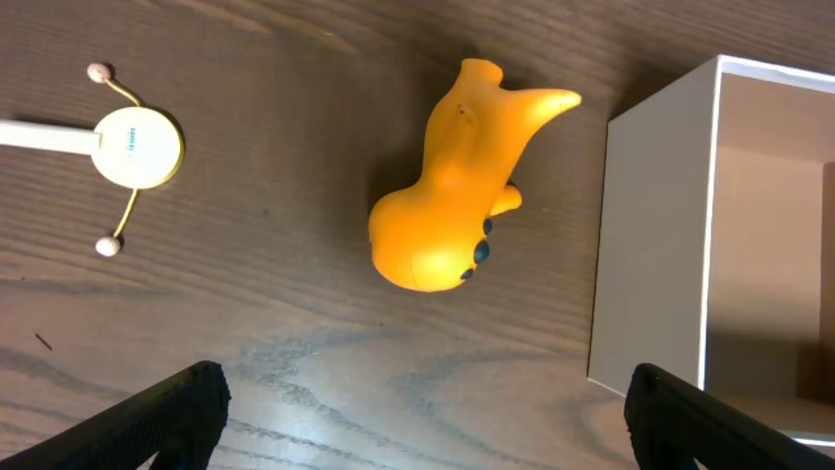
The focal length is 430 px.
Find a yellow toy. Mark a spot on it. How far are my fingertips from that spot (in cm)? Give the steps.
Where the fingertips would meet: at (416, 385), depth ~ 9.5 cm
Yellow toy: at (431, 226), depth ~ 22.2 cm
Ahead = object depth - fingertip depth = 22.2 - 9.5 = 12.7 cm
Right of the fingertips ~ 0.6 cm
Down from the fingertips ~ -3.8 cm
Straight-line distance = sqrt(ahead**2 + right**2 + down**2) = sqrt(12.7**2 + 0.6**2 + (-3.8)**2) = 13.3 cm
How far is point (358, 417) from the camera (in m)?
0.271
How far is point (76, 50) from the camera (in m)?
0.268
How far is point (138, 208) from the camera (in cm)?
26.4
